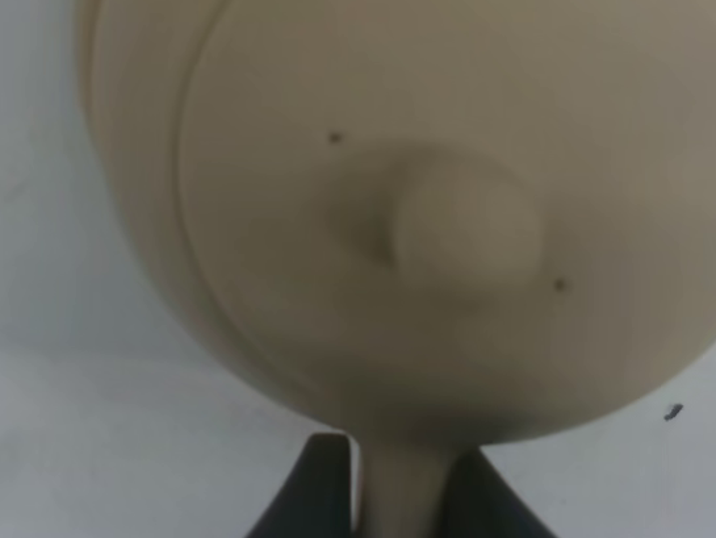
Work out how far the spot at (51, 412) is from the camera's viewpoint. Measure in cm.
around 18.0 centimeters
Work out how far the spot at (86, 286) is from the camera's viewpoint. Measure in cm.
around 16.4 centimeters
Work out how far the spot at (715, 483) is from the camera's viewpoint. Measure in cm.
around 19.0 centimeters
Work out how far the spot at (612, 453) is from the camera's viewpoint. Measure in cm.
around 18.8 centimeters
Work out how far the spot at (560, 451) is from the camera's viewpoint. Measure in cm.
around 18.8 centimeters
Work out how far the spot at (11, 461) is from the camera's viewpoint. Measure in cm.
around 18.7 centimeters
